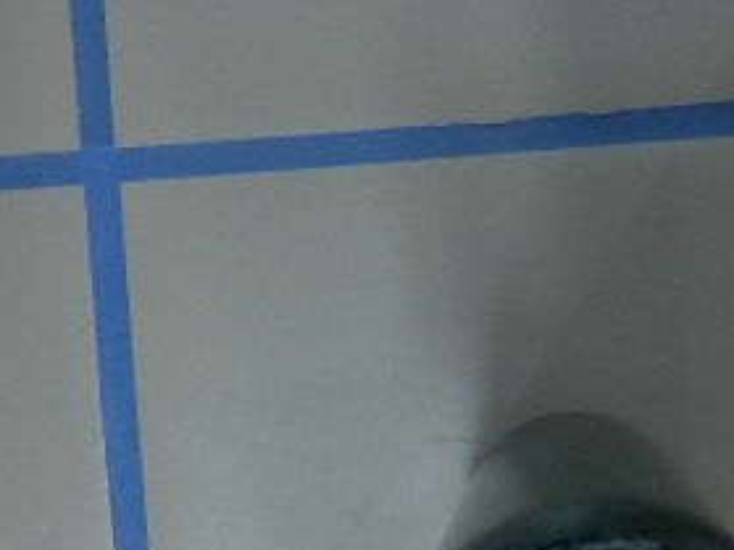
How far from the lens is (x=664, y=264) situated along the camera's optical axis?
342 millimetres

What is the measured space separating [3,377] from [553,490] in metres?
0.199

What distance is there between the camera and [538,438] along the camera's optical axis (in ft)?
1.092

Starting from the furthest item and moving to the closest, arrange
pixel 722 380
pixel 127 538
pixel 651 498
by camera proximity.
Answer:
pixel 127 538, pixel 722 380, pixel 651 498

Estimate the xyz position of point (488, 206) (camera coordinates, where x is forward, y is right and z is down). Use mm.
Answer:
(349, 35, -20)

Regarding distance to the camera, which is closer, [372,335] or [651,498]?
[651,498]

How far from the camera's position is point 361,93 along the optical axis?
35.4 cm

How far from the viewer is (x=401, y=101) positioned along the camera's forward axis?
353 mm

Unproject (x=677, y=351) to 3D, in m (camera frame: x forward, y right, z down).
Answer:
(0.341, 0.089, 0.022)

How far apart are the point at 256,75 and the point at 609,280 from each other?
0.382 feet

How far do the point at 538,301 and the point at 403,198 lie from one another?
0.048m

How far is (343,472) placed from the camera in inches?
13.93

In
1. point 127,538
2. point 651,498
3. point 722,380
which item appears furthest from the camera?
point 127,538

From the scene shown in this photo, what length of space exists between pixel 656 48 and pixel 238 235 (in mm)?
131

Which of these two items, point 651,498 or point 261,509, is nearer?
point 651,498

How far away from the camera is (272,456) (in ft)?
1.170

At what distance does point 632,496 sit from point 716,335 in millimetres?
144

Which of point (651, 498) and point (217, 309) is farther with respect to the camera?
point (217, 309)

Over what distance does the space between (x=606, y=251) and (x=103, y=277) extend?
144 mm

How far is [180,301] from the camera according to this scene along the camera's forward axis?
36.0cm

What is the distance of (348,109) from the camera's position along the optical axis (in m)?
0.355

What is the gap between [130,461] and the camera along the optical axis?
362mm

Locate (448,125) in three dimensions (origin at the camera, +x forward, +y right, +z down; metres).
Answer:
(0.351, 0.023, -0.043)
